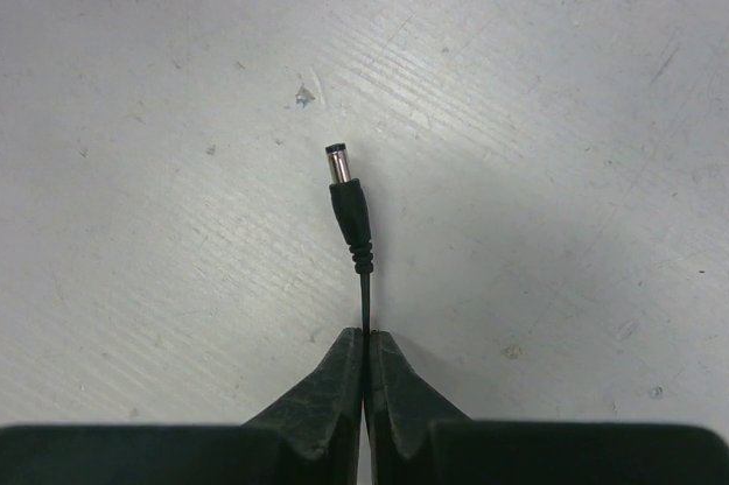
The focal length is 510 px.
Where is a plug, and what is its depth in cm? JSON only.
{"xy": [343, 175], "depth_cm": 13.4}
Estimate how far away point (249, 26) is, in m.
0.138
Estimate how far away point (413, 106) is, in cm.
13.8
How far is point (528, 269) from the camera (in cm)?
14.3
